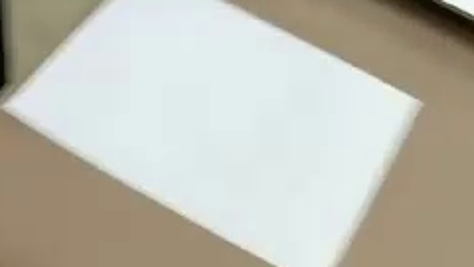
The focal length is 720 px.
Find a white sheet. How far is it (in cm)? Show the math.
Location: (239, 125)
Edge pixels: (69, 38), (372, 197)
Apparent size = sqrt((372 - 69)^2 + (197 - 38)^2) = 342 px
Real size: about 29.7 cm
Distance from the camera = focal length * real size / apparent size = 720 * 29.7 / 342 = 62.5 cm
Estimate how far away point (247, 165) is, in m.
0.577
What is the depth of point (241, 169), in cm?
57.5
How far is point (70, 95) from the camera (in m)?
0.594
